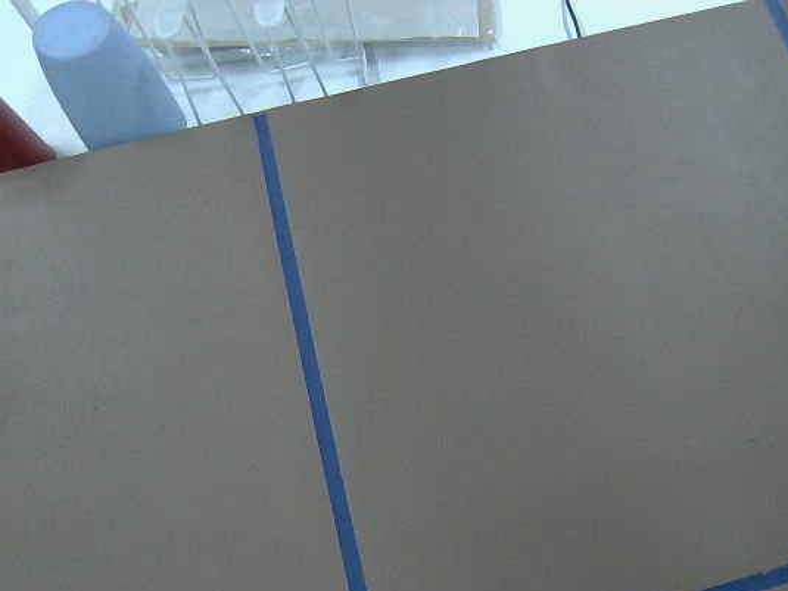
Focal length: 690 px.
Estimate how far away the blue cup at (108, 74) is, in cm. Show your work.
True span ≈ 6.8 cm
Opposite edges: (60, 104), (143, 53)
Span in pixels = √((143 - 60)² + (104 - 53)²) = 97 px
Distance from the camera = focal length × true span / span in pixels = 690 × 6.8 / 97 = 48.4 cm
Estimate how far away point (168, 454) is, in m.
0.43
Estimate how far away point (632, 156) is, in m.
0.49
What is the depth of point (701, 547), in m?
0.41
